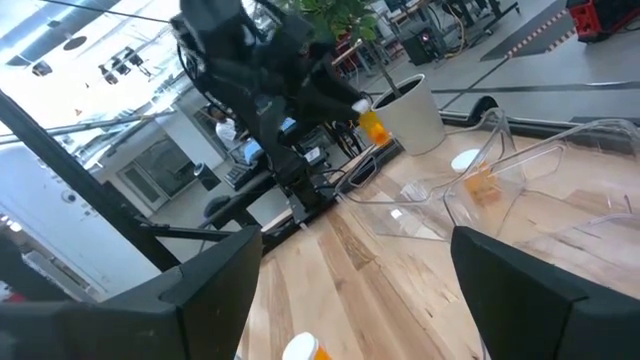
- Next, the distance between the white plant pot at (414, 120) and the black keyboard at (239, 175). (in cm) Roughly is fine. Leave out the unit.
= 85
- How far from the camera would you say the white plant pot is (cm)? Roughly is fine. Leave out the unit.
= 68
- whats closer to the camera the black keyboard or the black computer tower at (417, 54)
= black keyboard
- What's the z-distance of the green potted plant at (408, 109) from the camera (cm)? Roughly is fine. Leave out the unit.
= 66
